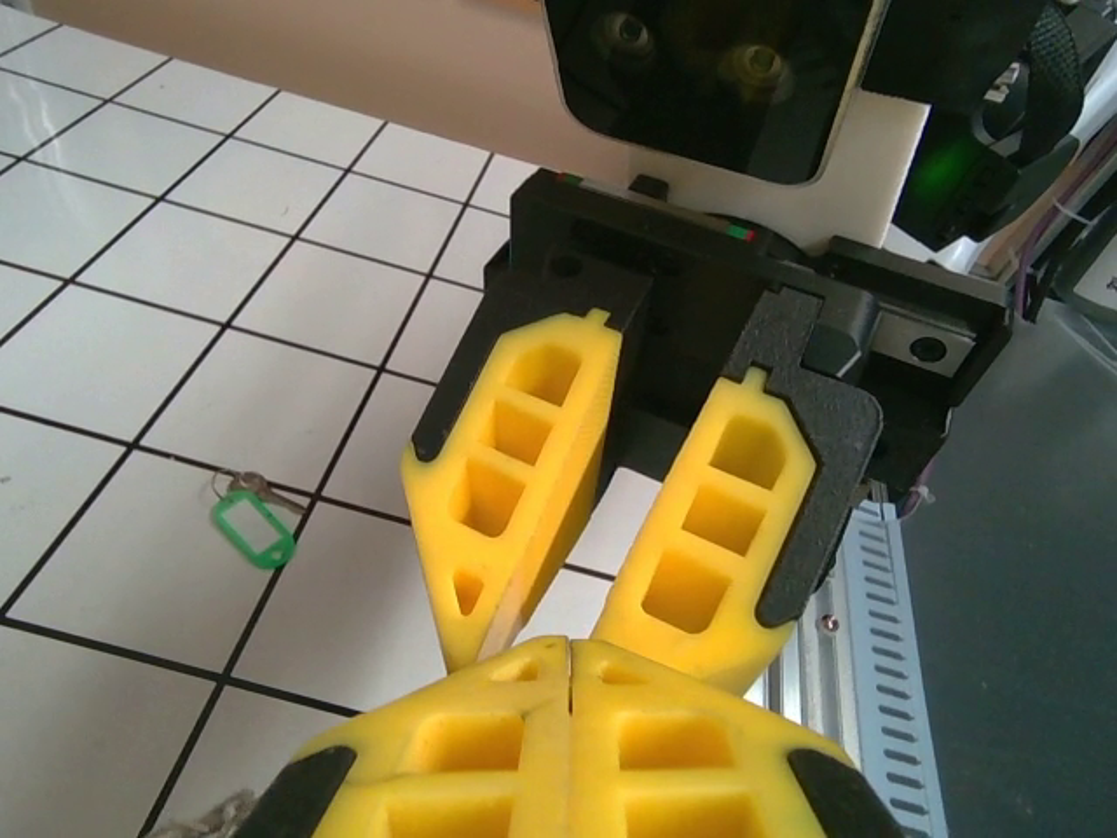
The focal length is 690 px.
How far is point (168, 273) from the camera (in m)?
0.445
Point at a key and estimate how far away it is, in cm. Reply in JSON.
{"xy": [246, 480], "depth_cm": 36.1}
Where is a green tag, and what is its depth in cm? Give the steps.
Position in the image: (257, 533)
Endpoints: (237, 548), (271, 513)
Span in pixels = √((271 − 237)² + (548 − 513)²) = 49 px
True span ≈ 2.3 cm
Depth = focal length × true span / span in pixels = 690 × 2.3 / 49 = 32.4 cm
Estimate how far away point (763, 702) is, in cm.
34.3
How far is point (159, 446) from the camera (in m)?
0.364
